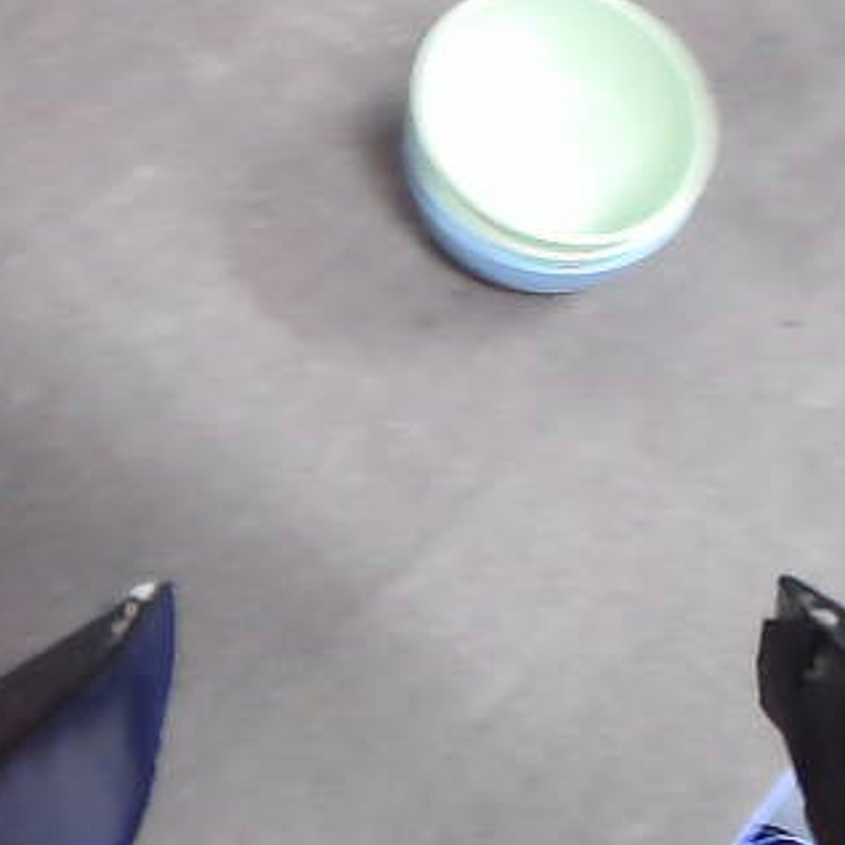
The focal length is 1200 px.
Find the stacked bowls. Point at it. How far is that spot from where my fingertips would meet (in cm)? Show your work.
Where the fingertips would meet: at (480, 668), depth ≈ 12.3 cm
Stacked bowls: at (559, 136), depth ≈ 62.5 cm
Ahead = object depth − fingertip depth = 62.5 − 12.3 = 50.2 cm
Right of the fingertips ≈ 4.5 cm
Down from the fingertips ≈ -15.5 cm
Distance = √(ahead² + right² + down²) = √(50.2² + 4.5² + (-15.5)²) = 52.7 cm
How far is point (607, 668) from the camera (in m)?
0.520
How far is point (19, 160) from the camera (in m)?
0.602
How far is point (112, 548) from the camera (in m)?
0.517
